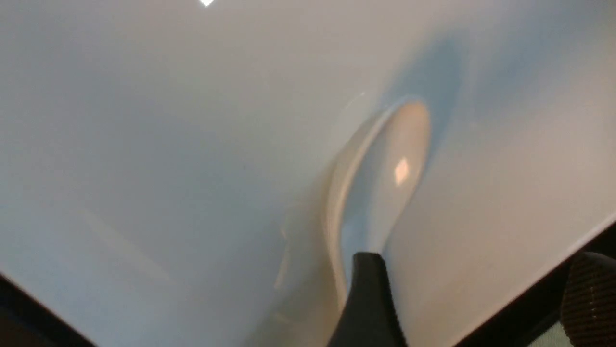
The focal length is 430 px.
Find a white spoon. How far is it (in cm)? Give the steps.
Location: (383, 154)
Edges: (330, 259), (415, 100)
Apparent size = √((415 − 330)² + (259 − 100)²) = 180 px
True size ≈ 6.7 cm
Distance from the camera = focal length × true size ÷ apparent size = 430 × 6.7 ÷ 180 = 16.0 cm
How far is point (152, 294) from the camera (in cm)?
16.8
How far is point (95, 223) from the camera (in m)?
0.16
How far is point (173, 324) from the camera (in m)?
0.17
